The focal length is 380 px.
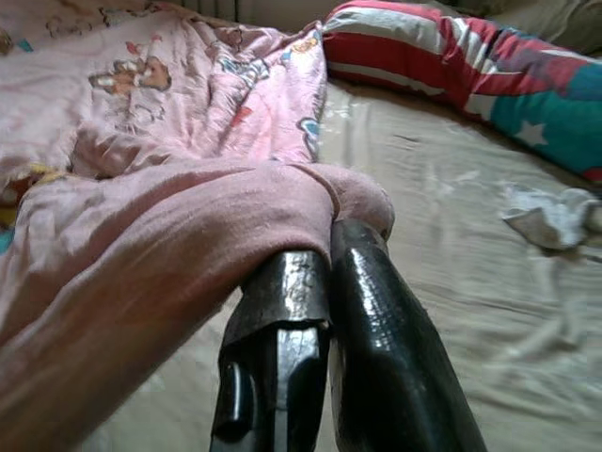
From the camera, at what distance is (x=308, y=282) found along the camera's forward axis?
0.061 metres

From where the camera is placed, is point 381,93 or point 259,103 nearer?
point 259,103

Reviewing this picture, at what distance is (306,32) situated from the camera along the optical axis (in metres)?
1.042

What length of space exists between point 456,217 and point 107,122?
2.069 ft

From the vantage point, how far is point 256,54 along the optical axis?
1.003 metres

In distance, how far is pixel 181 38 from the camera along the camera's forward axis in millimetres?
1045

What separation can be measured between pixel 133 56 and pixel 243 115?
1.298 ft

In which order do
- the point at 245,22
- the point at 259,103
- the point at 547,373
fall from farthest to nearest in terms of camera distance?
the point at 245,22 → the point at 259,103 → the point at 547,373

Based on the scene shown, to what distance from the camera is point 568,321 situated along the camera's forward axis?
1.580 ft

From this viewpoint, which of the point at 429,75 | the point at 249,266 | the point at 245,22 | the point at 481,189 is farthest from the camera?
the point at 245,22

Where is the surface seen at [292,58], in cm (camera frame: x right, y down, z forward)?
(-1.8, -41.6, 94.5)

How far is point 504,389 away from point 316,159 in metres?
0.440

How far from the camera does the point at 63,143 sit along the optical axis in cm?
59.5

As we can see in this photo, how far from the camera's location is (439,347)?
0.062m

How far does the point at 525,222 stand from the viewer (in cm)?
60.9

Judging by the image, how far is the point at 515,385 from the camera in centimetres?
39.9

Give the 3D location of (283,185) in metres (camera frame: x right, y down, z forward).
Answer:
(-0.004, -0.009, 0.085)

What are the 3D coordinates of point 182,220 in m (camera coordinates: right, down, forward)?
(-0.025, -0.001, 0.079)

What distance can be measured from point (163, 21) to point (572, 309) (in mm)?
1233

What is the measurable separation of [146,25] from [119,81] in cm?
36.6

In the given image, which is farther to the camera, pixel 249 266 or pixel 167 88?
pixel 167 88

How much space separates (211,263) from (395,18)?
40.03 inches
